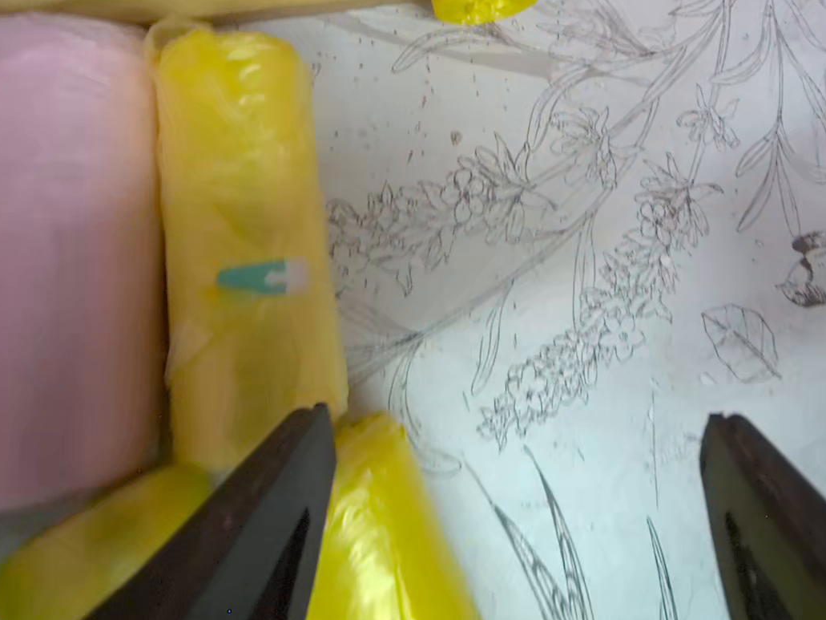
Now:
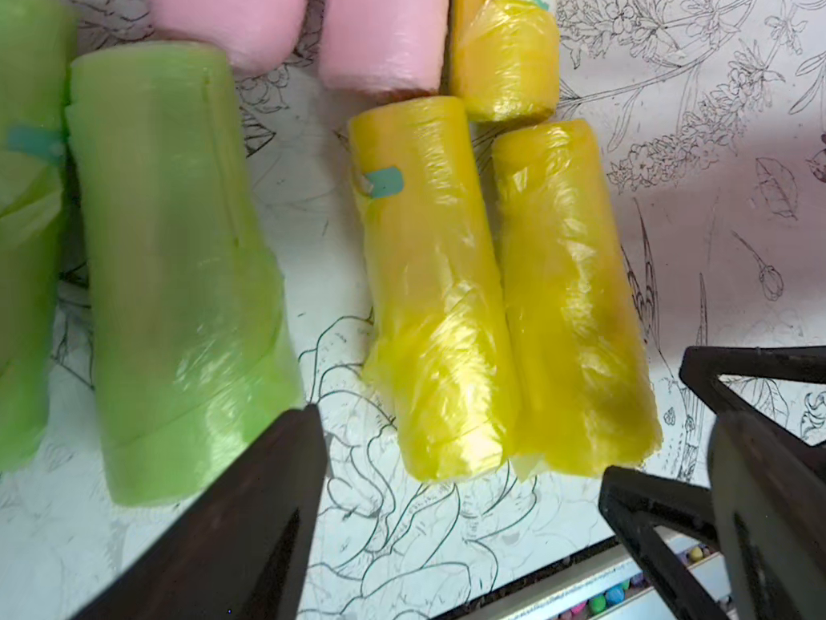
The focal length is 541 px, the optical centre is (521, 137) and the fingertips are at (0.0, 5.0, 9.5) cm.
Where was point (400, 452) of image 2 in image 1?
out of view
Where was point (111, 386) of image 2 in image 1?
out of view
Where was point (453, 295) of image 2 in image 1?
out of view
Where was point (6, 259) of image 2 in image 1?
out of view
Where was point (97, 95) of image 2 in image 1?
out of view
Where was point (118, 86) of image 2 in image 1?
out of view
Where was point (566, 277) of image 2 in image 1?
out of view
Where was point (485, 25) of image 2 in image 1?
[185, 350]
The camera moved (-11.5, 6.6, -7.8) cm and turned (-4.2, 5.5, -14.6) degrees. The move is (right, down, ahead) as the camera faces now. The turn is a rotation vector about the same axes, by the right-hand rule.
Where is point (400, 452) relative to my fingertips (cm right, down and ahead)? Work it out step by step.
In image 1: out of view, so can't triangulate
Estimated depth ≈ 21.1 cm
Right of the camera ≈ -4.7 cm
Down from the camera ≈ 11.5 cm
Offset = (right, down, depth) − fingertips = (-4.7, 11.5, 21.1) − (0.0, 5.0, 9.5) = (-4.7, 6.5, 11.6) cm
Between the fingers? no
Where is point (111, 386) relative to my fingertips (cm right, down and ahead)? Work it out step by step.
In image 1: out of view, so can't triangulate
Estimated depth ≈ 16.3 cm
Right of the camera ≈ -12.4 cm
Down from the camera ≈ 7.0 cm
Offset = (right, down, depth) − fingertips = (-12.4, 7.0, 16.3) − (0.0, 5.0, 9.5) = (-12.4, 2.0, 6.8) cm
Between the fingers? no
